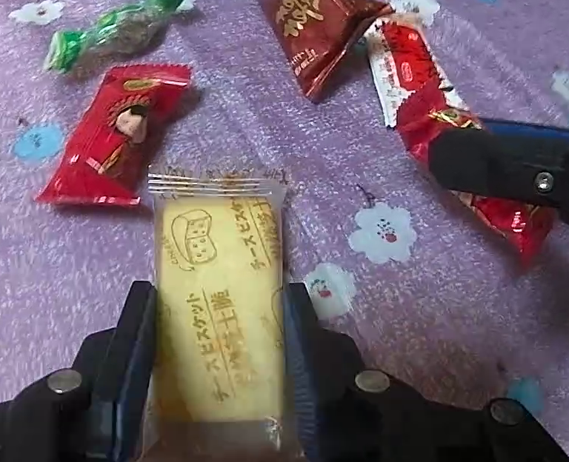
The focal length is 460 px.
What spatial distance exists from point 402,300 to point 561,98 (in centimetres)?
15.6

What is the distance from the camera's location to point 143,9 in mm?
166

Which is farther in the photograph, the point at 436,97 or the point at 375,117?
the point at 375,117

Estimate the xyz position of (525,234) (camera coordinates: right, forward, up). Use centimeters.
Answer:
(7.3, 12.4, -0.3)

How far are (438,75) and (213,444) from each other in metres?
0.16

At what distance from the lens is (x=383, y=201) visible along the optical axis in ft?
0.51

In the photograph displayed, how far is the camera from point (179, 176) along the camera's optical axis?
0.468ft

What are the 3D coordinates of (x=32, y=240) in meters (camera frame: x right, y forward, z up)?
(-0.079, 0.129, -0.005)

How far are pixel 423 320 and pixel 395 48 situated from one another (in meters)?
0.12

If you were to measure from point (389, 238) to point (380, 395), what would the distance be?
0.08 meters

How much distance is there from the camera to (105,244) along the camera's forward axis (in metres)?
0.13

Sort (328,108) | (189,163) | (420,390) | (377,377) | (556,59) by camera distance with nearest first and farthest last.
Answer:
(377,377), (420,390), (189,163), (328,108), (556,59)

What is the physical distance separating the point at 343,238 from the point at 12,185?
0.371 ft

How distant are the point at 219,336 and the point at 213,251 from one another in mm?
25

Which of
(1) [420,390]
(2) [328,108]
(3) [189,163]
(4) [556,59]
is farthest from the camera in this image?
(4) [556,59]

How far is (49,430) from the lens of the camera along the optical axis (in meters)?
0.06

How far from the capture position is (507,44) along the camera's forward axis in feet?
0.72

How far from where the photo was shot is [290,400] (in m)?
0.11

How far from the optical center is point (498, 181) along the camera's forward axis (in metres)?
0.11

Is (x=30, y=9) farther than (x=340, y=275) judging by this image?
Yes

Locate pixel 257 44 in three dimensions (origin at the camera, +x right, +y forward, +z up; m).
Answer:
(-0.010, 0.186, 0.080)

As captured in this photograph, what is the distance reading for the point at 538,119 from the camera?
18.6 centimetres
